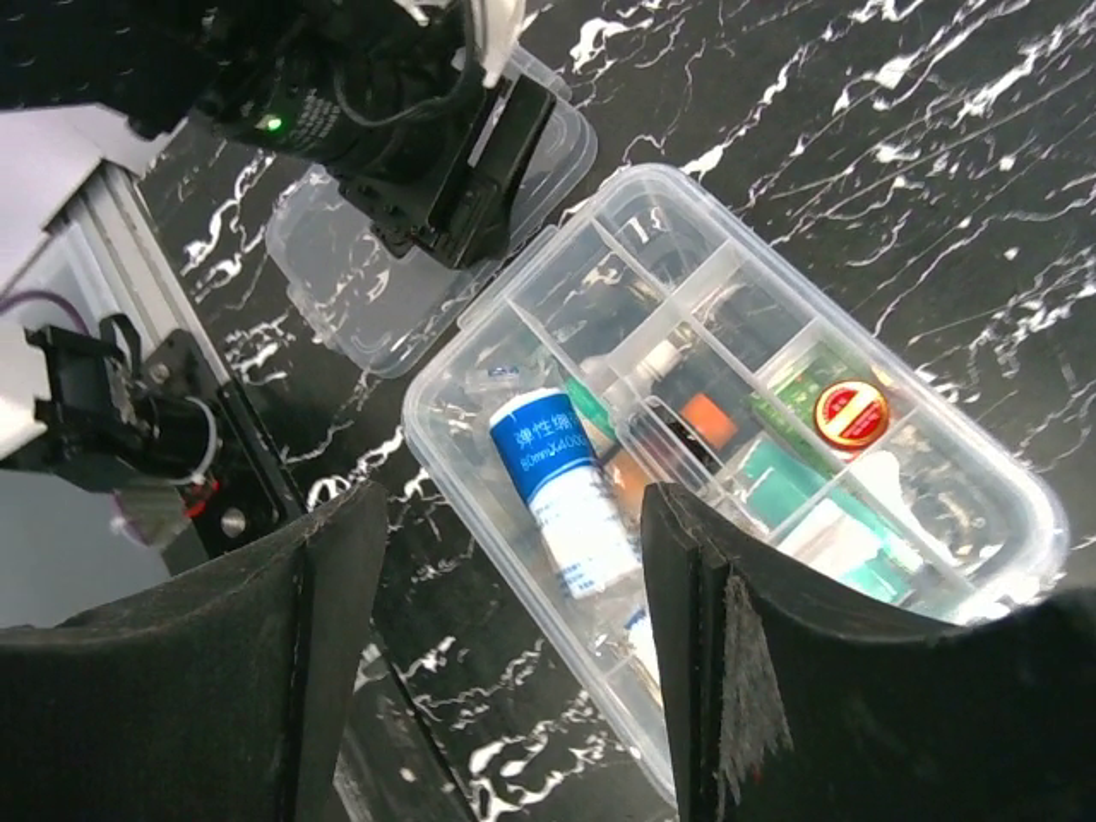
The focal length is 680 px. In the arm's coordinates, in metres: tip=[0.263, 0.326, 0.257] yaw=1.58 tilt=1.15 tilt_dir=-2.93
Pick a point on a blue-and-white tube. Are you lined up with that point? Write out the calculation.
Blue-and-white tube: pixel (538, 435)
Going straight down, the gripper lands at: (702, 541)
Offset right in the image: about -0.038 m
Offset up in the image: about 0.035 m
Image right, in the arm's axes = (cos(yaw), sin(yaw)) = (cos(1.58), sin(1.58)) = (-0.009, 1.000)
Image up, in the arm's axes = (-sin(yaw), cos(yaw)) = (-1.000, -0.009)
Move = offset right * image right + offset up * image up = -0.038 * (-0.009, 1.000) + 0.035 * (-1.000, -0.009) = (-0.035, -0.038) m
Goal = tip + move = (0.263, 0.326) + (-0.035, -0.038) = (0.228, 0.288) m
Distance to move = sqrt((-0.035)^2 + (-0.038)^2) = 0.052 m
Lined up (within 0.02 m)? 0.052 >= 0.02, so no
